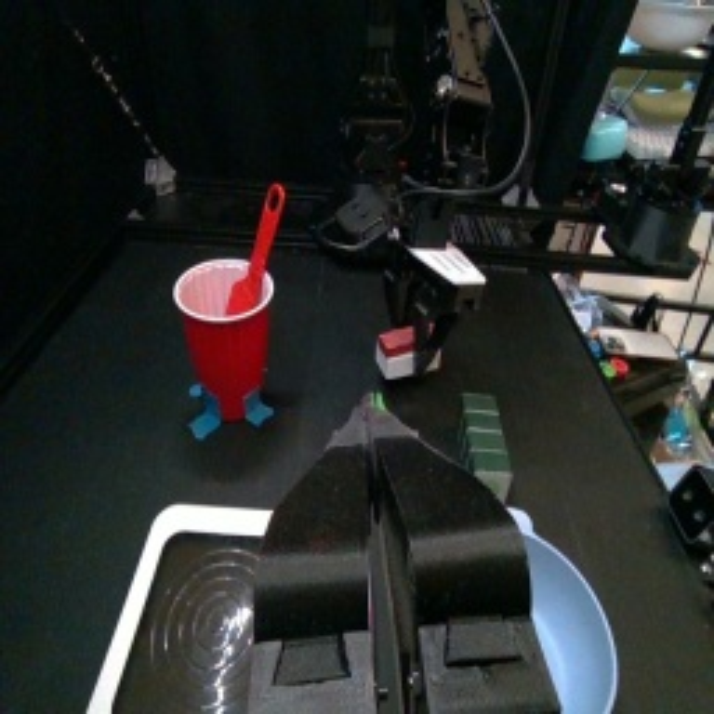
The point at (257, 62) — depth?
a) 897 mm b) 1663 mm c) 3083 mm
a

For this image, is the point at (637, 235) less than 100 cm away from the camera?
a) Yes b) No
a

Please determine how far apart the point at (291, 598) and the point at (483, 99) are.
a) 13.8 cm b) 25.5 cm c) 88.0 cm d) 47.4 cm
d

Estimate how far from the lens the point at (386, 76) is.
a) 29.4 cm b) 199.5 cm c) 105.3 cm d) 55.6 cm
d

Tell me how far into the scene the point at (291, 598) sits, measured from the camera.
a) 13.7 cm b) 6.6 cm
b

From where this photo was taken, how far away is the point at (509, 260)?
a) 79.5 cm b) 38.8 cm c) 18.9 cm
a

